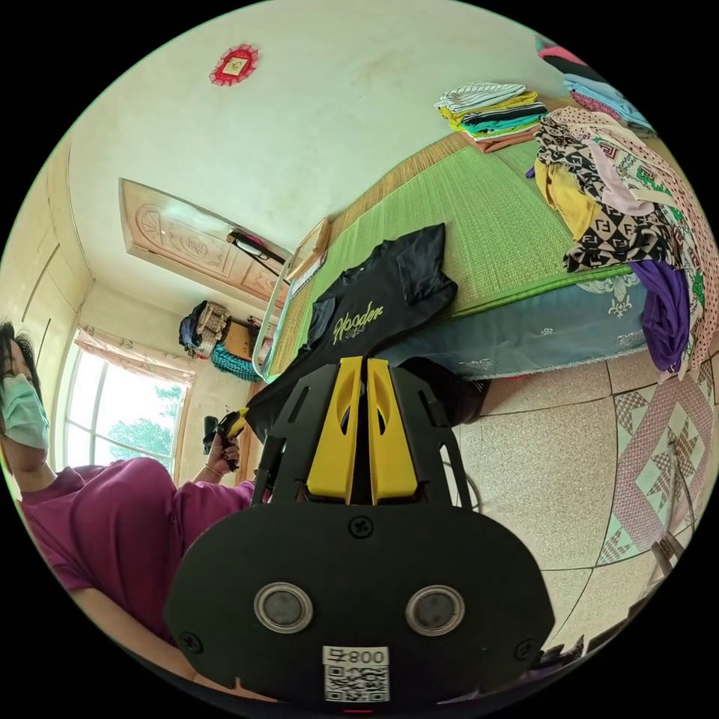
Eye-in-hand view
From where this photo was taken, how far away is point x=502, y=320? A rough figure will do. 0.34 m
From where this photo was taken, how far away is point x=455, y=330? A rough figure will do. 0.42 m
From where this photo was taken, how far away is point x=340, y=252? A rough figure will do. 0.95 m
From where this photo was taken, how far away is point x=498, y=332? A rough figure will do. 0.36 m
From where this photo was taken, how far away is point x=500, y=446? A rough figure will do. 0.69 m
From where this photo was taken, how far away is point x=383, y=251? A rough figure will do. 0.66 m
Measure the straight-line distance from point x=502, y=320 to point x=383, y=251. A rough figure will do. 0.48 m
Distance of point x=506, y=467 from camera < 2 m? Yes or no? yes
